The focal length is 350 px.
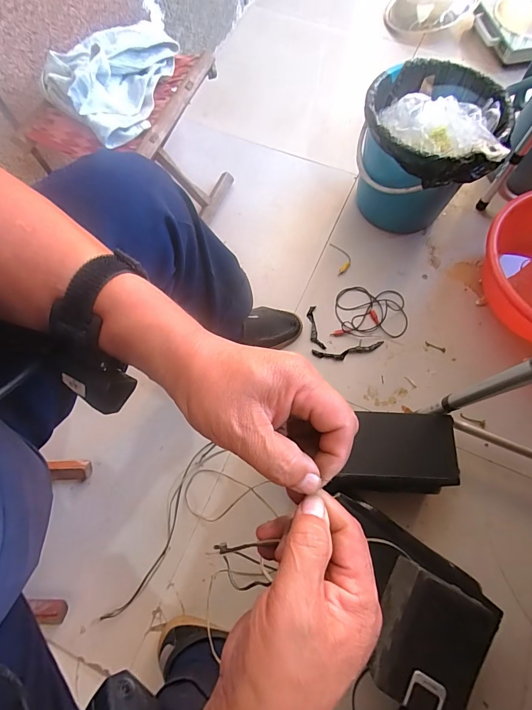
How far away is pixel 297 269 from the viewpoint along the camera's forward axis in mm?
849

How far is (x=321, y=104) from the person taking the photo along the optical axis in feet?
4.60

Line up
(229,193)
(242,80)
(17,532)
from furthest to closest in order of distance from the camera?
(242,80) > (229,193) > (17,532)

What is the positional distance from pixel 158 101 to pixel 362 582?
0.76 metres

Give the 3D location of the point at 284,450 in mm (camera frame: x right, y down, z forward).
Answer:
(11, 55, 204)

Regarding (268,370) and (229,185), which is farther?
(229,185)

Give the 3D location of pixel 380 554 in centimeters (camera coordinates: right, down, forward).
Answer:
(17.2, 29.8, 53.0)

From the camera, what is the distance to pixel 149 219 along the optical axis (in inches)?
12.80

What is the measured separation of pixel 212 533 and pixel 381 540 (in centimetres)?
30.2

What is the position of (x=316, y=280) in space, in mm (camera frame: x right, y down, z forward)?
(119, -176, 835)

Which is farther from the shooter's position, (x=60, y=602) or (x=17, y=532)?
(x=60, y=602)

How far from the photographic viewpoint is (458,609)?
422 mm

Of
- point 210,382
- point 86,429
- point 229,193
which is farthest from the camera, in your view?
point 229,193

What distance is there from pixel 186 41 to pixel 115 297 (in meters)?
1.14

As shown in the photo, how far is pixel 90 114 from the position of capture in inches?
22.45

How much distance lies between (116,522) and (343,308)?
63.7cm

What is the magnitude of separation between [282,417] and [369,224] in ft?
2.61

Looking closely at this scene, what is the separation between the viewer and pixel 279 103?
989 millimetres

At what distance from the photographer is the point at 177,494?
68.5 cm

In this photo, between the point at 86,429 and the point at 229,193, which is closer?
the point at 86,429

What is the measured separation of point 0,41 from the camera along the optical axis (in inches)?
23.92

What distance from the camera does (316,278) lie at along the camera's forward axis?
0.84 meters

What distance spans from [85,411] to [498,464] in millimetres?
830
